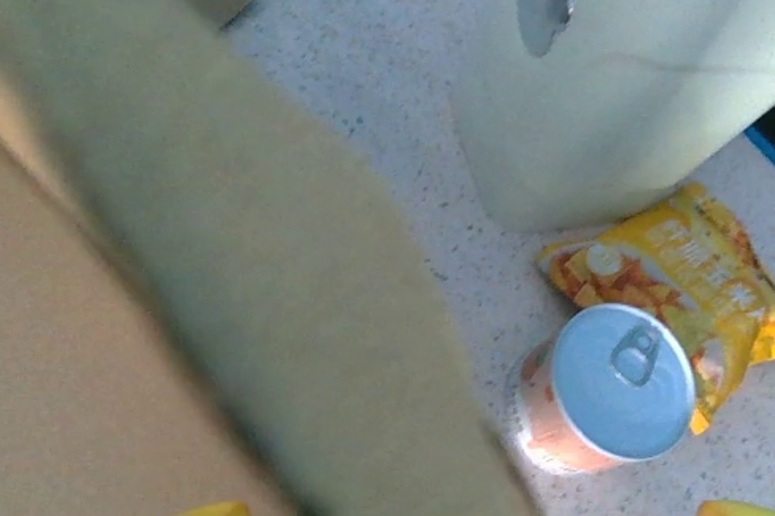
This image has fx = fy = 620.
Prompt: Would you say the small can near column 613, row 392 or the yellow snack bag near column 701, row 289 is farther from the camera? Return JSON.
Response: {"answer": "yellow snack bag"}

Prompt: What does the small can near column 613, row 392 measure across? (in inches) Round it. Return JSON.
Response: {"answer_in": 3}

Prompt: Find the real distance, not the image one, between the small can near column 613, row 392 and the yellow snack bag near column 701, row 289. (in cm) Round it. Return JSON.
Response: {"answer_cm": 11}

